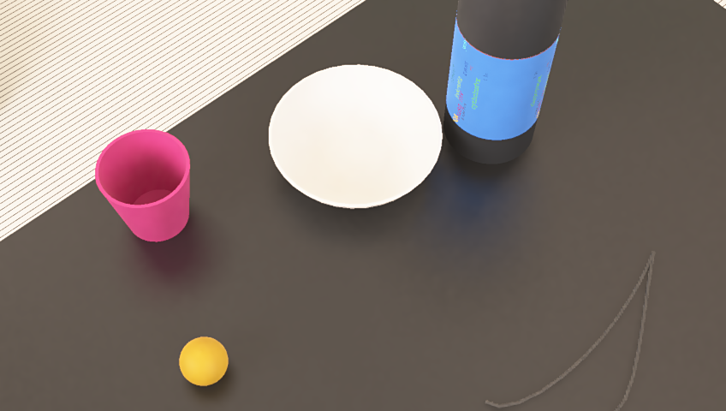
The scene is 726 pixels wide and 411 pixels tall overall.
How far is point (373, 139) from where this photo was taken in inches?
37.88

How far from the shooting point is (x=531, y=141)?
0.966 meters

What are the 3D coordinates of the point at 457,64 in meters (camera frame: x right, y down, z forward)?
(0.082, -0.122, 0.869)

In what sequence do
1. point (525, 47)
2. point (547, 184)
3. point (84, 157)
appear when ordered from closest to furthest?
point (525, 47)
point (547, 184)
point (84, 157)

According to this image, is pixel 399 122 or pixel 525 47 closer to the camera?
pixel 525 47

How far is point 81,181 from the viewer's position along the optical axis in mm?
1935

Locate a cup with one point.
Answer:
(146, 181)

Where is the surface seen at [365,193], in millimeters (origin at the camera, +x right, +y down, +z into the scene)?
(2, -11, 928)

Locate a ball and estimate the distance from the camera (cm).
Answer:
(203,360), 80.8 cm

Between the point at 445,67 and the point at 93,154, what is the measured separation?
3.721 ft

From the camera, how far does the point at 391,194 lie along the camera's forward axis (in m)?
0.912

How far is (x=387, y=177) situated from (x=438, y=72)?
14.0 cm

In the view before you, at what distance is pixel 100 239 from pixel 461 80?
35.5 centimetres

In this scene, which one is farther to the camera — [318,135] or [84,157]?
[84,157]

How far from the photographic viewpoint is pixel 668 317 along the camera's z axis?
871 mm

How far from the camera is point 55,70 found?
2.076 m

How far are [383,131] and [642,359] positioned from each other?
1.045ft

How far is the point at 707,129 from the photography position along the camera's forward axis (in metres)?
0.975

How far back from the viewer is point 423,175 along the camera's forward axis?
899mm
